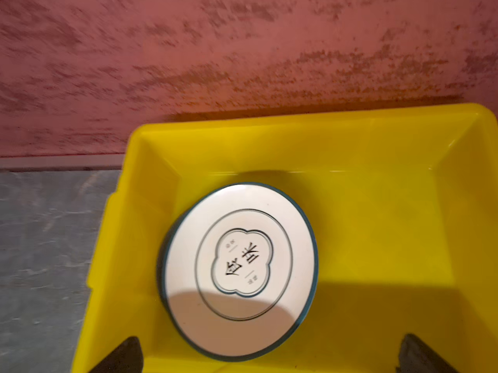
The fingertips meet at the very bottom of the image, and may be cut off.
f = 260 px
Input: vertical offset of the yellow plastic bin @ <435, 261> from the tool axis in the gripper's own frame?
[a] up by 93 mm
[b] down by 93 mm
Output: [b]
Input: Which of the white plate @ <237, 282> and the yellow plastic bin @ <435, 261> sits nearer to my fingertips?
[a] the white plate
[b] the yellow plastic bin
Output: [a]
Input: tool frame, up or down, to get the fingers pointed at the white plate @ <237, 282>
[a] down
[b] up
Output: [a]
